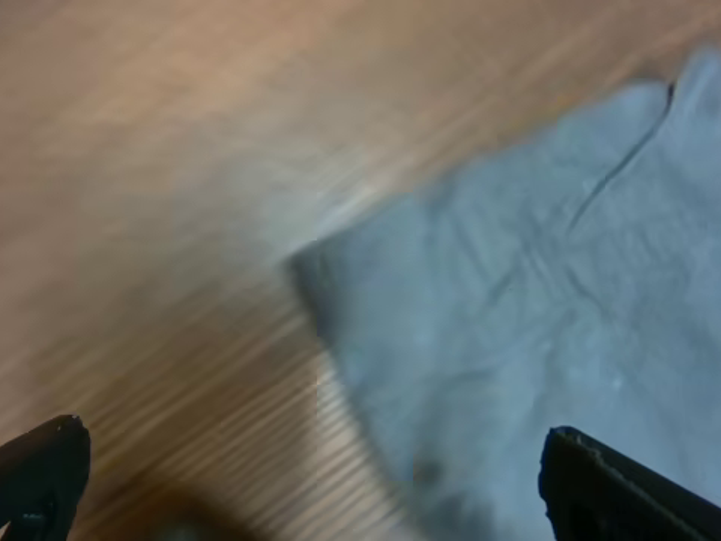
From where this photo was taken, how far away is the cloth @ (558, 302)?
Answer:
18.8 centimetres
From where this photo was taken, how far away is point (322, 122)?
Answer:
18.4 centimetres
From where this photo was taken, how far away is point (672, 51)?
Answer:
20.8 centimetres
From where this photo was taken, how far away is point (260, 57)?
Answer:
18.4 centimetres
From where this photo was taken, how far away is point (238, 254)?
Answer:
17.4 centimetres
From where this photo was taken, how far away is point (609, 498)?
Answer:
7.8 centimetres
